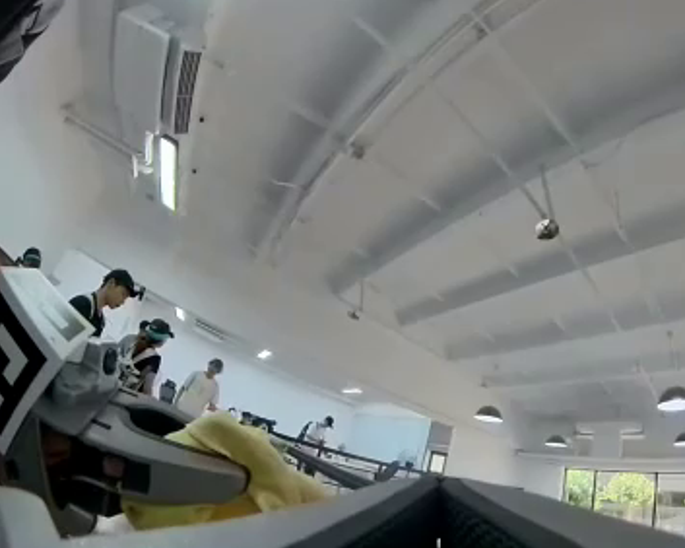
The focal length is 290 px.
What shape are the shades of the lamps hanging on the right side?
The hanging lamp shades are dome-shaped.

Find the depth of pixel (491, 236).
3.14 metres.

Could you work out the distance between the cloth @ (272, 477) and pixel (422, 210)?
3.35 metres.

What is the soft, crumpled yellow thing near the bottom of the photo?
It looks like a yellow cloth.

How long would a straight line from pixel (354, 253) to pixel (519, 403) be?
4.58 metres.

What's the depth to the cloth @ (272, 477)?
0.17 metres.

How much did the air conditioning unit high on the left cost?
Can't tell from the photo.

